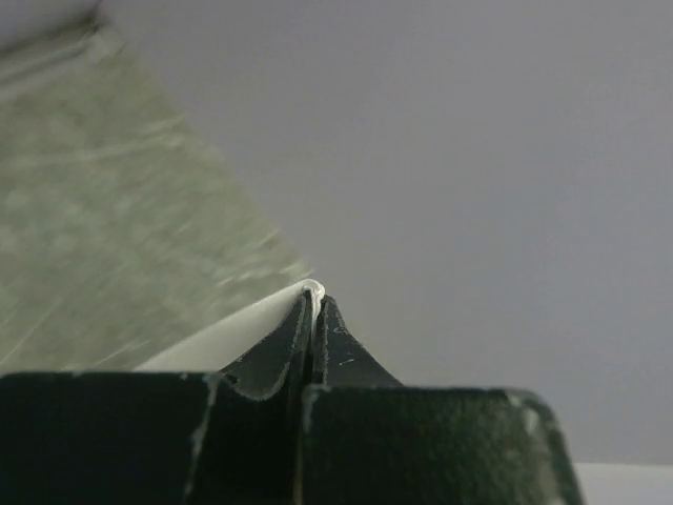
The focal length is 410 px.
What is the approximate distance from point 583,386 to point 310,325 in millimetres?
802

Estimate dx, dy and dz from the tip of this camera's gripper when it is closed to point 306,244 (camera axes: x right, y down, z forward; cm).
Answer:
(-4.4, -3.6, 57.5)

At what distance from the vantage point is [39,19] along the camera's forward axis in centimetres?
47.4

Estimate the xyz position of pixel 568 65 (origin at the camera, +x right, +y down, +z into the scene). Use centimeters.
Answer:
(24.6, -20.0, 42.9)

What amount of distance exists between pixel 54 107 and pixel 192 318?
305 millimetres

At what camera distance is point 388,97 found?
0.51 m

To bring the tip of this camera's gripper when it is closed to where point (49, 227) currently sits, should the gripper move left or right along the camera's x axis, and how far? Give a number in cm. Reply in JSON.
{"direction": "left", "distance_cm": 30.6}

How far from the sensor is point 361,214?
64.4 centimetres

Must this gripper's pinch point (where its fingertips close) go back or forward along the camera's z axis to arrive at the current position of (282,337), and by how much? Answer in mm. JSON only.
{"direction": "back", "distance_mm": 48}

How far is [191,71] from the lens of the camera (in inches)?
22.62

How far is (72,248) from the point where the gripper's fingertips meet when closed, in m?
0.42

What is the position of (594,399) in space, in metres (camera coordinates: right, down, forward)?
(0.478, 0.265, 0.749)

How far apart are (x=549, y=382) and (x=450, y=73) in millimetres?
595

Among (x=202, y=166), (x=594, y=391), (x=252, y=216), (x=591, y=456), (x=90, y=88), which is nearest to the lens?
(x=90, y=88)

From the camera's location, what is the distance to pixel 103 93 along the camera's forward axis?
0.54m

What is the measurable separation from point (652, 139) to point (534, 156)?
11.7cm

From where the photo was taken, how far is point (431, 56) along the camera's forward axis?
46.5 cm

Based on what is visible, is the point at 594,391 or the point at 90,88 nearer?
the point at 90,88

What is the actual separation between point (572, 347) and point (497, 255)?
0.760 feet

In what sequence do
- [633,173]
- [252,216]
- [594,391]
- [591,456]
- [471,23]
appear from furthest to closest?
[591,456] → [594,391] → [252,216] → [633,173] → [471,23]

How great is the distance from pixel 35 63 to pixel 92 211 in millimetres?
190

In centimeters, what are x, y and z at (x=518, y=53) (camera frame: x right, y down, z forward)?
(19.7, -21.6, 43.5)

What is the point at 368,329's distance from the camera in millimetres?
827

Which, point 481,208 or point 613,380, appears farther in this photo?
point 613,380

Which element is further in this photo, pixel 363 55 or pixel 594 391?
pixel 594 391

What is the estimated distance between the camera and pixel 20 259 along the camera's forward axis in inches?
16.42

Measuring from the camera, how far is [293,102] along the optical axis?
21.93 inches
